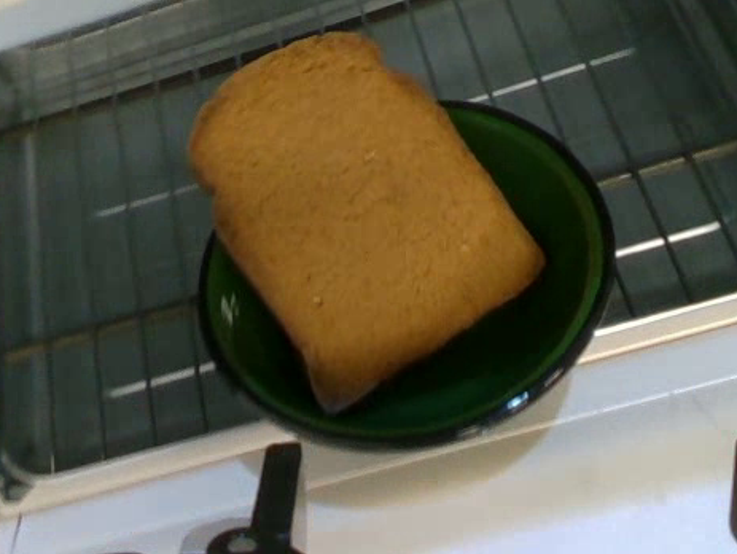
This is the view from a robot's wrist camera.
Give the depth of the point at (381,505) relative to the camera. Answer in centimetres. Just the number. 42.8
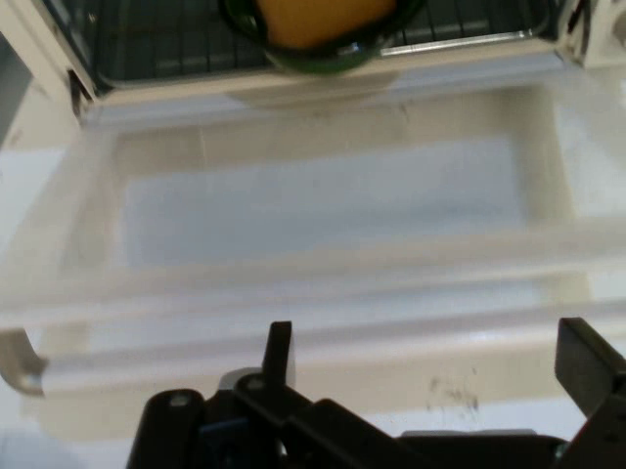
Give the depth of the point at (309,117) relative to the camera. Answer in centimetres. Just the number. 51.3
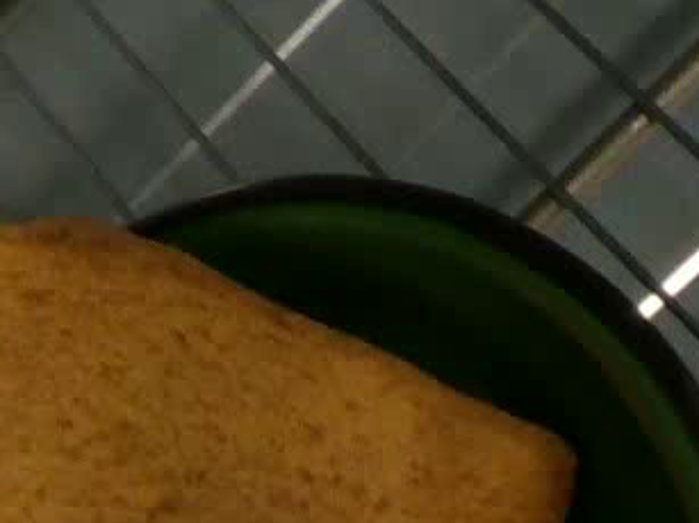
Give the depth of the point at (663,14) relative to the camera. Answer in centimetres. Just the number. 30.0
